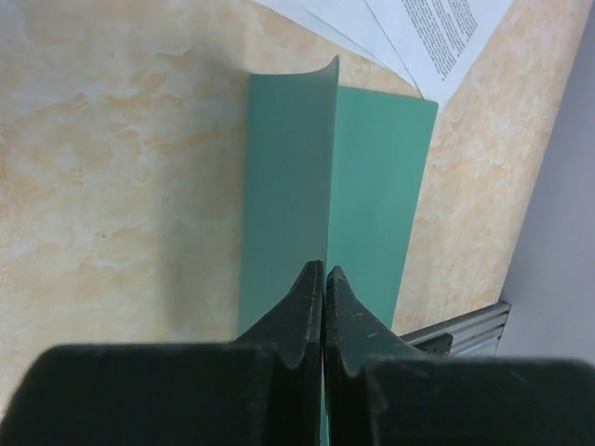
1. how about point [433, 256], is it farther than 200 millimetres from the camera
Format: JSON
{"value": true}
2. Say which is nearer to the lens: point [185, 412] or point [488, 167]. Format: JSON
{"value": "point [185, 412]"}
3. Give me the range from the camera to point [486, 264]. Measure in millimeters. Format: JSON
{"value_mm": 671}
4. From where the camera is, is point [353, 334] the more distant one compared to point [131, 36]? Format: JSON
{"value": false}
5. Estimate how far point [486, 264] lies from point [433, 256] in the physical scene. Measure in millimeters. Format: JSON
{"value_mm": 173}
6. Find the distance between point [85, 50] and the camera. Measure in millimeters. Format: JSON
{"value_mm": 250}
